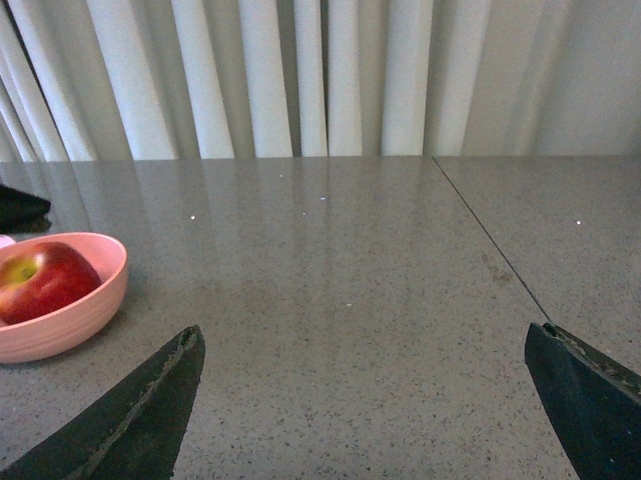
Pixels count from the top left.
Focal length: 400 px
i need the depth for the spot at pixel x=479, y=96
No need to be exact. Around 72 cm
What's the z-distance of the spot at pixel x=337, y=101 from the camera? No need to be exact. Around 71 cm
Give me the range from the camera to the spot at pixel x=297, y=259. No need to be exact. Around 45 cm
So how far is the spot at pixel x=127, y=98 from the spot at pixel x=483, y=111? No need to be exact. Around 64 cm
What is the depth value of the spot at pixel x=127, y=98? No need to be exact. Around 69 cm
From this vantage point, how far off is the spot at pixel x=192, y=169? No need to be exact. Around 72 cm
